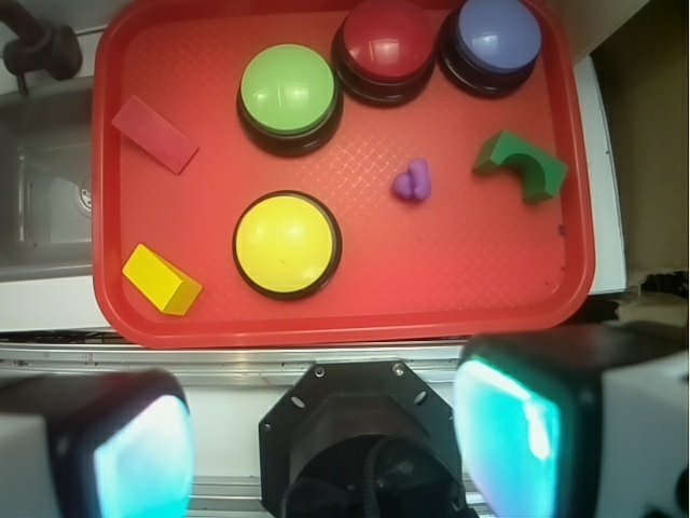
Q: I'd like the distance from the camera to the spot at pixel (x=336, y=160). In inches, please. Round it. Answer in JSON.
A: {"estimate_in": 12}
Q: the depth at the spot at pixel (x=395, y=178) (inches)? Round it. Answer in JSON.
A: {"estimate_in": 11}
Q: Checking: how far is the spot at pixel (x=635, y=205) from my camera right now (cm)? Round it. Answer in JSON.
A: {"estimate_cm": 30}
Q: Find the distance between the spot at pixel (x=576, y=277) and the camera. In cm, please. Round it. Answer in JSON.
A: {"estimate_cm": 29}
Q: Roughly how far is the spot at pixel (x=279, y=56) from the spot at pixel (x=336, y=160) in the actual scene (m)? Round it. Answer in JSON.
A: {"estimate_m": 0.09}
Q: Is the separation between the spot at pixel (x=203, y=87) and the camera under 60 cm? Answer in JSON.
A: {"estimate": true}
